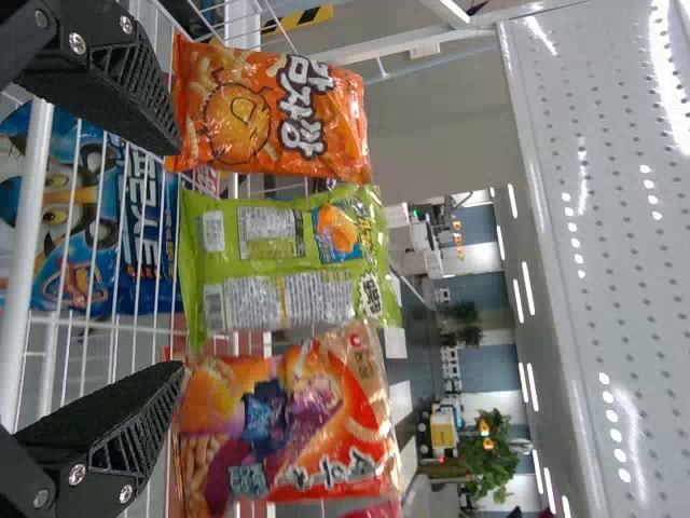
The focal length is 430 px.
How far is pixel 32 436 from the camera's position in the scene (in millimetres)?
100

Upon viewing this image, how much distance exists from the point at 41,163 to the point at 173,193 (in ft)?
0.588

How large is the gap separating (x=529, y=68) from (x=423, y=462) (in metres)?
7.524

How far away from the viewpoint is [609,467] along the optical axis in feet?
1.196

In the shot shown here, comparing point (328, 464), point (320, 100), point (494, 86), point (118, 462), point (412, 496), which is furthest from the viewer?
point (412, 496)

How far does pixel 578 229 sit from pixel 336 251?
238 millimetres

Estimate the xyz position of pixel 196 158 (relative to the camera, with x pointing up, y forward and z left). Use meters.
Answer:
(0.100, 0.429, 0.155)

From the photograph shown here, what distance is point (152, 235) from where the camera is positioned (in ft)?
1.473

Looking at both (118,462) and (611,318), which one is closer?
(118,462)

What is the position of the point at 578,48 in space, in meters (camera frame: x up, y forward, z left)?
(0.225, 0.453, -0.246)

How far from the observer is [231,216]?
0.417m

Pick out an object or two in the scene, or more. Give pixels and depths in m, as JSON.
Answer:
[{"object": "green bag", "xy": [286, 260], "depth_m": 0.426}]

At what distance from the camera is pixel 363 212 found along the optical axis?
1.560 ft

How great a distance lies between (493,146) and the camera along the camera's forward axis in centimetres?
178.2

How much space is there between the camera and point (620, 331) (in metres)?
0.382

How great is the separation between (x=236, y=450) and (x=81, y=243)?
0.258m

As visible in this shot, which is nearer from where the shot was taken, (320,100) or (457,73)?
(320,100)

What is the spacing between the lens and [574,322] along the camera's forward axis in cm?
39.4
